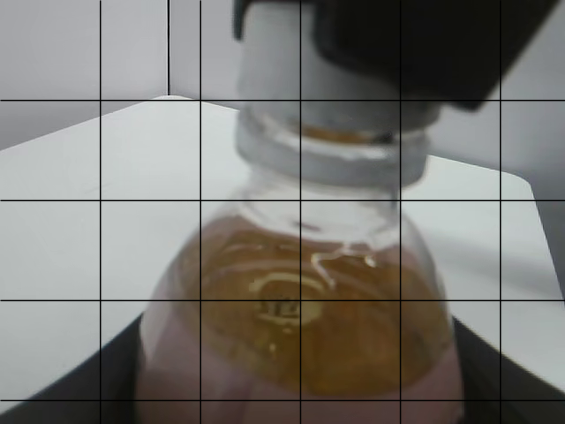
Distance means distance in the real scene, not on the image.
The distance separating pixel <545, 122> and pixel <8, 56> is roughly 676 mm.
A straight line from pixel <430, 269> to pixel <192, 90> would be 520 mm long.
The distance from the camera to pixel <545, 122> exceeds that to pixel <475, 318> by 240 mm.
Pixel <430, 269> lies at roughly 377 mm from the camera.
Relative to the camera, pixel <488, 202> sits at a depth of 516 mm.
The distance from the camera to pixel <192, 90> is 740 mm.
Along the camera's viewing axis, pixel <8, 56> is 518 mm out.
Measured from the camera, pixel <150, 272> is 336 mm away.
